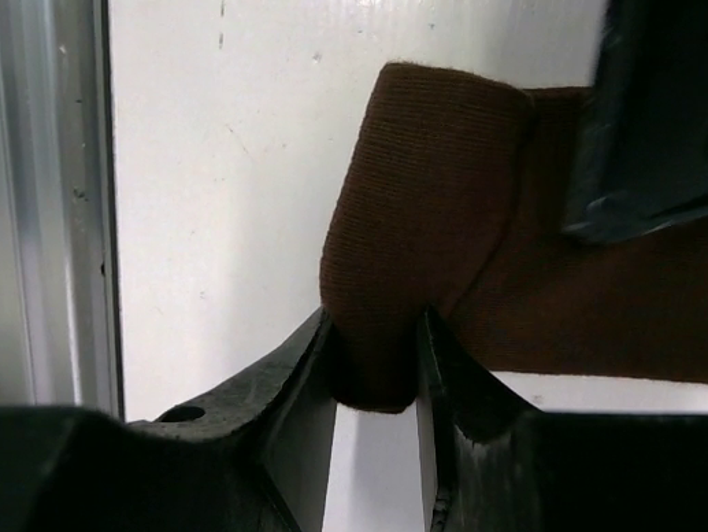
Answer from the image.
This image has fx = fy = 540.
1. how far pixel 343,270 from pixel 154,331
1) 9 cm
2) 5 cm
1)
2. When you look at this photo, can you tell me which of the two, pixel 154,331 or pixel 343,270, is positioned farther away from the camera that took it?
1) pixel 343,270
2) pixel 154,331
2)
3. Quick one: depth of pixel 11,266?
1) 19 cm
2) 10 cm
3) 34 cm
1)
4. Distance from pixel 693,82 to pixel 11,266?
1) 54 cm
2) 88 cm
3) 20 cm
4) 33 cm
3)
5. How far is pixel 343,436 from where the picture was taken?
1) 18 cm
2) 9 cm
1)
